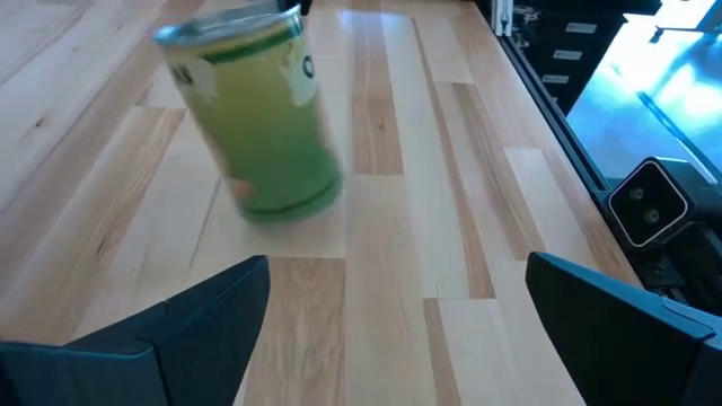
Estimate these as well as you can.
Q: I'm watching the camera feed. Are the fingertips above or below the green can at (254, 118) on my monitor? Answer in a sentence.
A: The fingertips appear below the green can at (254, 118) in the image.
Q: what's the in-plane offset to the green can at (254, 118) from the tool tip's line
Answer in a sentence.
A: Shift it 0.062 m to the left and 0.036 m up.
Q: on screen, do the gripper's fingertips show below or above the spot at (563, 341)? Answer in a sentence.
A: In the picture, the gripper's fingertips are above the spot at (563, 341).
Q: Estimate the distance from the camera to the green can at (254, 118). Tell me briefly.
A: Maybe 0.172 m.
